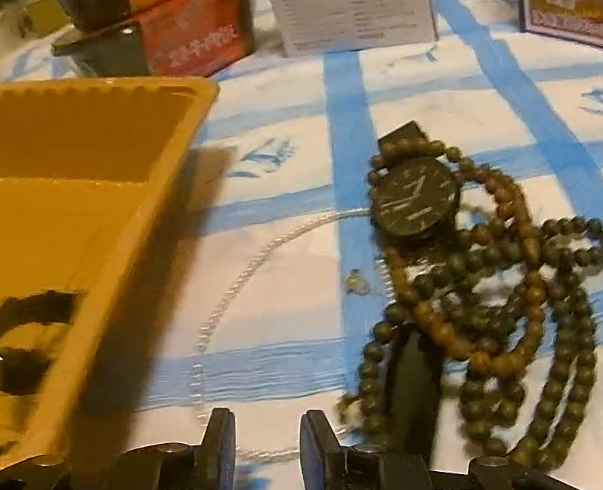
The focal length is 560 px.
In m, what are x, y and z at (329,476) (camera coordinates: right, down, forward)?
(0.005, 0.039, 0.090)

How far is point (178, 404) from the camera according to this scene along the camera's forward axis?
0.698 ft

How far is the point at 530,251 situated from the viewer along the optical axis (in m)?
0.215

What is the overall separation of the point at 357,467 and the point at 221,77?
0.441 m

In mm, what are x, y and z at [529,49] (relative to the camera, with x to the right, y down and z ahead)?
(178, -154, 398)

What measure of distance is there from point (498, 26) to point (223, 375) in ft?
1.272

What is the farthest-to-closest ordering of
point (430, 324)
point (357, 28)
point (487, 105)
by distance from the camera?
point (357, 28)
point (487, 105)
point (430, 324)

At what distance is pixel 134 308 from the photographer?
26.7cm

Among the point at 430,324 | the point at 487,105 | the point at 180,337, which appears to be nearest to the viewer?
the point at 430,324

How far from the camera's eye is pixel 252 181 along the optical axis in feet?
1.089

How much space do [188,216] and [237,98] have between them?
150mm

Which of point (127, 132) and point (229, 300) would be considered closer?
point (229, 300)

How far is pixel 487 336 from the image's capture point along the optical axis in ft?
0.606

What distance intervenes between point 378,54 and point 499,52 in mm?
98

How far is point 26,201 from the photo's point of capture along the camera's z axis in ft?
1.131

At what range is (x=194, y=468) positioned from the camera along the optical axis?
88 mm

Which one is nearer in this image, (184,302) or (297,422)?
(297,422)

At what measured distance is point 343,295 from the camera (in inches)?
9.48

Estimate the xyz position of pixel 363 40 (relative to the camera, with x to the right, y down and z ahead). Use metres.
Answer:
(0.053, -0.173, 0.456)

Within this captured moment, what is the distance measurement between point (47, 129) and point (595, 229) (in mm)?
328

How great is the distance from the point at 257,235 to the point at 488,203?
0.385ft

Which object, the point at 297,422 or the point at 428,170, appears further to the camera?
the point at 428,170

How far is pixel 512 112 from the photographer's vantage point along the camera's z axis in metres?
0.329
